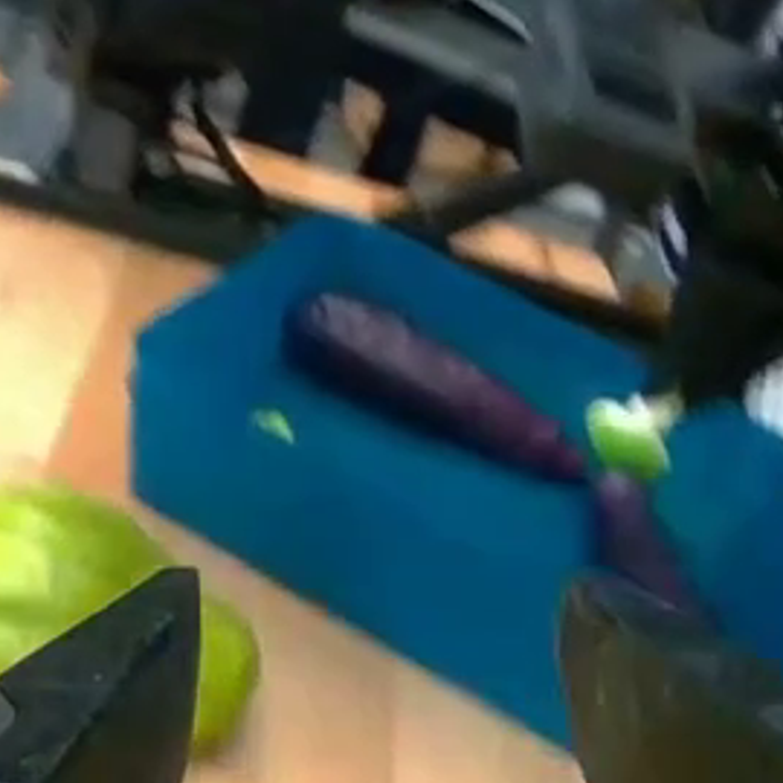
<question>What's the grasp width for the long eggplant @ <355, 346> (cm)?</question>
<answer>4.0 cm</answer>
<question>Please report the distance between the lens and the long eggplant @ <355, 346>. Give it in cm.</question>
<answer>45.2 cm</answer>
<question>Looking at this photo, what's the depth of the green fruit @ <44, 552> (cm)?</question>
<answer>26.1 cm</answer>
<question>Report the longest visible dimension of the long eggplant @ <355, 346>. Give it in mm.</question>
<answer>163 mm</answer>
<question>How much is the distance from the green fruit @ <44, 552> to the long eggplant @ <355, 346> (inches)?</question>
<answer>8.9 in</answer>
